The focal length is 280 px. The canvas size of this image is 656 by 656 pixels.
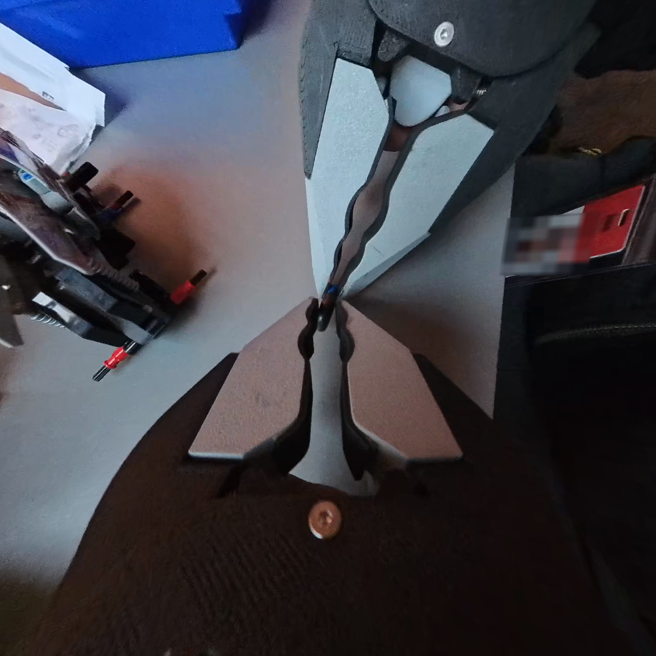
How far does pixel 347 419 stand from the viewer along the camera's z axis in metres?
0.073

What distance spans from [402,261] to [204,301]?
13.2 centimetres

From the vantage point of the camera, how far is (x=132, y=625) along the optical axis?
0.039m

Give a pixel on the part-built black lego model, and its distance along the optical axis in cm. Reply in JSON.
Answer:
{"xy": [99, 294], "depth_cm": 13.2}

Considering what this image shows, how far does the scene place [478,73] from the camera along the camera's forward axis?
0.302ft

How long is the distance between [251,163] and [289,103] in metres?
0.061

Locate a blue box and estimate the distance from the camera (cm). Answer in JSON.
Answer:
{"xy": [124, 28], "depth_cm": 24.7}

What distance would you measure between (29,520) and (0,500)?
0.093ft

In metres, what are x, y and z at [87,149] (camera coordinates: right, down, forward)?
(-0.223, -0.166, 0.255)

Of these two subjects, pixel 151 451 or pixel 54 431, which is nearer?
pixel 151 451

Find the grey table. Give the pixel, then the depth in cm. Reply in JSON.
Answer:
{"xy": [213, 160], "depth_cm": 22.1}

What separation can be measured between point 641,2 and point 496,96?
0.146 metres

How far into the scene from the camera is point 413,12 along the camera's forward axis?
3.36 inches

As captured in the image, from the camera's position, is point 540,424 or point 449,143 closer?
point 449,143

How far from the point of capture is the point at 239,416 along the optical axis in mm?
73

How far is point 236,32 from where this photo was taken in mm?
242

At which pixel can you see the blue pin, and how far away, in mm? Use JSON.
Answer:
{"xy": [332, 289], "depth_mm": 152}

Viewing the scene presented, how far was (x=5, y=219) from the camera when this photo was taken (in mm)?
128

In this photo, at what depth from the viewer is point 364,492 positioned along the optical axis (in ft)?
0.448

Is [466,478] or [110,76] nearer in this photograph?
[466,478]

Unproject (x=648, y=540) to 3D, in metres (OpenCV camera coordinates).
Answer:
(0.141, 0.093, 0.121)
